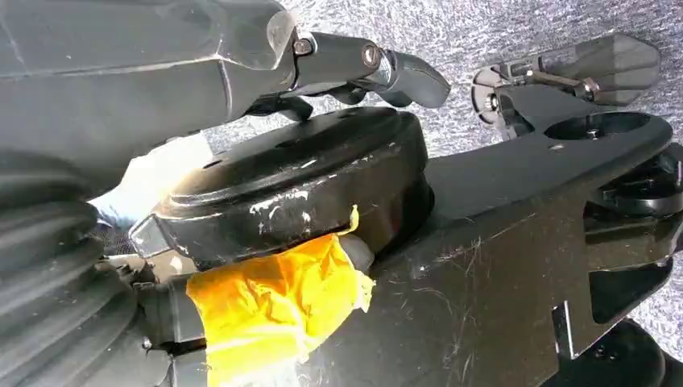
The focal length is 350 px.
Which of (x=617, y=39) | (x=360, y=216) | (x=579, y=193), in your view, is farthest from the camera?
(x=617, y=39)

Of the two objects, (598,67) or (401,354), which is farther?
(598,67)

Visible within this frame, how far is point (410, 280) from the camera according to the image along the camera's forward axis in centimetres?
12.6

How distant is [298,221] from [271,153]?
0.030 m

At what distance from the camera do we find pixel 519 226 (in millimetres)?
140

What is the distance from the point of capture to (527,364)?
159 mm

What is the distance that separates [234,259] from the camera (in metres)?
0.117

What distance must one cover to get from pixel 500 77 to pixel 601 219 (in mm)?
408

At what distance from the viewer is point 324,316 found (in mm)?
102

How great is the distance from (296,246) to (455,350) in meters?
0.081

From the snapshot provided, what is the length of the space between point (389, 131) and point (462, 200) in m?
0.049

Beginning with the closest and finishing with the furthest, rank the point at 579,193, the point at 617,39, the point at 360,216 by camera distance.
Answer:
the point at 360,216
the point at 579,193
the point at 617,39

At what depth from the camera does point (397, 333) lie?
0.130m

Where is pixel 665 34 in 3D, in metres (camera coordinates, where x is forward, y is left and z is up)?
(0.430, -0.394, 0.206)

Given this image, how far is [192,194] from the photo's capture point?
124mm

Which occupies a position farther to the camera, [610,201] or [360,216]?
[610,201]

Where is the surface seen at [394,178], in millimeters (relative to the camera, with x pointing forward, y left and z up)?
(124, -16, 7)

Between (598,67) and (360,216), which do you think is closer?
(360,216)

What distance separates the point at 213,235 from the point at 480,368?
12.3cm

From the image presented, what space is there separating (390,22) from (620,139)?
52.0 cm

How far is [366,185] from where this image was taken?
0.387 ft

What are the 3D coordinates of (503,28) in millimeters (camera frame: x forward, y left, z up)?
(521, -232, 258)

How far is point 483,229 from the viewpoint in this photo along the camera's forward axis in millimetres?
135
